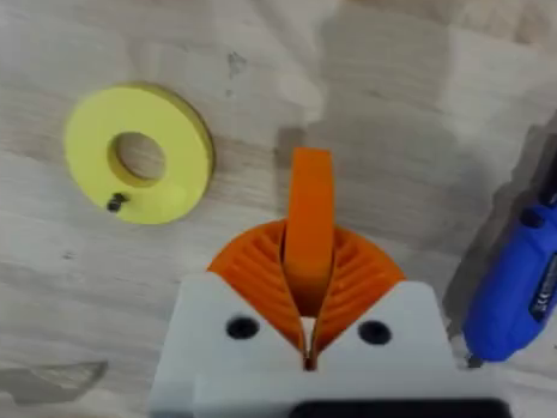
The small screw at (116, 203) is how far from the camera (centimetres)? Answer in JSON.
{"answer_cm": 27.8}
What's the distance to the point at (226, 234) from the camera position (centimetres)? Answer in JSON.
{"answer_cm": 31.4}
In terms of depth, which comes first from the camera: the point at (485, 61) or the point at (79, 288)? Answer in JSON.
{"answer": "point at (485, 61)"}
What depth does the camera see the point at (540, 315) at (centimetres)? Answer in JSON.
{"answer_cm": 27.5}
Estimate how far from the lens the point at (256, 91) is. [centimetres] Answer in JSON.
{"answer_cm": 26.4}
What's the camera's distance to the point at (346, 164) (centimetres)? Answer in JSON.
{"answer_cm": 28.3}
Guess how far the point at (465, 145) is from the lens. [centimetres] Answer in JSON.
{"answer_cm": 27.2}
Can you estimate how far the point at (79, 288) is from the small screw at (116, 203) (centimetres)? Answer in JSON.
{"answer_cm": 10.7}
